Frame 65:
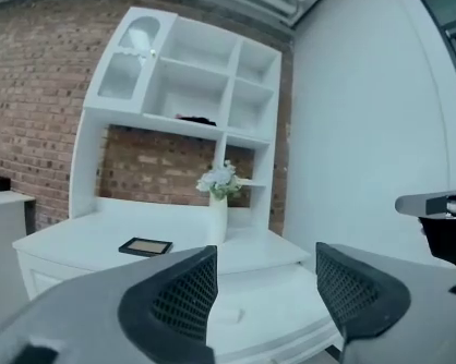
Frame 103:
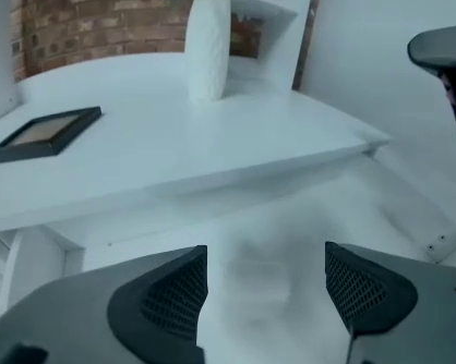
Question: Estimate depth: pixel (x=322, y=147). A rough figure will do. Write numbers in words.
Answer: eighteen centimetres

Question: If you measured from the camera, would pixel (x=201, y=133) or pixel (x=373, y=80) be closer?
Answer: pixel (x=201, y=133)

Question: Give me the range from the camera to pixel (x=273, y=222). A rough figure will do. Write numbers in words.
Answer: twenty-three centimetres

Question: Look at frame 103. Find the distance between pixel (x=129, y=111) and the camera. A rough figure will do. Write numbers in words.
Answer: twenty-three centimetres

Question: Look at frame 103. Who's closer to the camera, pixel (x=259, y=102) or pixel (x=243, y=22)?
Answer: pixel (x=259, y=102)

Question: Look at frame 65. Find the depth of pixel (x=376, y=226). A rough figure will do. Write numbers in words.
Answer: fifty-two centimetres

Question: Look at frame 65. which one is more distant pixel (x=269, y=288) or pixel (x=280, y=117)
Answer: pixel (x=280, y=117)

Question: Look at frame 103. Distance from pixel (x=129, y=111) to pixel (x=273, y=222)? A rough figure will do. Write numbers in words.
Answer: twenty-seven centimetres

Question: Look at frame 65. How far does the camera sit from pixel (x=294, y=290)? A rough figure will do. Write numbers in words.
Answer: forty-one centimetres

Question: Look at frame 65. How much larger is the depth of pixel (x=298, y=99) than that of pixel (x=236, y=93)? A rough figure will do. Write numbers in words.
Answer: nineteen centimetres

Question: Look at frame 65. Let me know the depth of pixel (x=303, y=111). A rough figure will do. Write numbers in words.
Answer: one hundred six centimetres

